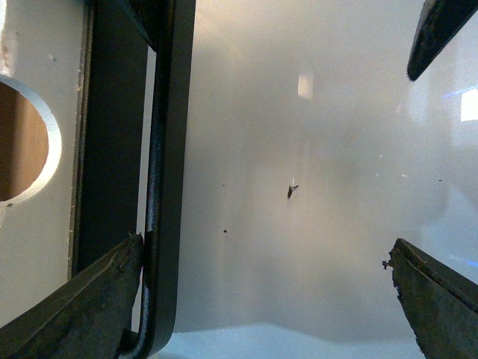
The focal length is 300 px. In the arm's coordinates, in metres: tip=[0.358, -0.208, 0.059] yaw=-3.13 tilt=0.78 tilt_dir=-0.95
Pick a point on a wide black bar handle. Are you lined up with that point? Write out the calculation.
Wide black bar handle: pixel (161, 149)
Where the gripper would land if lowered vertically: (341, 228)
Gap right in the picture ≈ -0.025 m
Gap up in the picture ≈ 0.030 m
Picture right, in the arm's axes = (cos(yaw), sin(yaw)) = (cos(-3.13), sin(-3.13)) = (-1.000, -0.012)
Picture up, in the arm's axes = (-sin(yaw), cos(yaw)) = (0.012, -1.000)
Move = gap right · picture right + gap up · picture up = -0.025 · (-1.000, -0.012) + 0.030 · (0.012, -1.000) = (0.025, -0.030) m
New position = tip + move = (0.358, -0.208) + (0.025, -0.030) = (0.383, -0.238) m
Distance to move = √(0.025² + (-0.030)²) = 0.039 m
Lined up (within 0.02 m)? 0.039 ≥ 0.02, so no
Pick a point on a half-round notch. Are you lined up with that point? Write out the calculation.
Half-round notch: pixel (23, 142)
Where the gripper would land if lowered vertically: (341, 228)
Gap right in the picture ≈ -0.185 m
Gap up in the picture ≈ 0.056 m
Picture right, in the arm's axes = (cos(yaw), sin(yaw)) = (cos(-3.13), sin(-3.13)) = (-1.000, -0.012)
Picture up, in the arm's axes = (-sin(yaw), cos(yaw)) = (0.012, -1.000)
Move = gap right · picture right + gap up · picture up = -0.185 · (-1.000, -0.012) + 0.056 · (0.012, -1.000) = (0.186, -0.054) m
New position = tip + move = (0.358, -0.208) + (0.186, -0.054) = (0.544, -0.262) m
Distance to move = √(0.186² + (-0.054)²) = 0.194 m
Lined up (within 0.02 m)? 0.194 ≥ 0.02, so no
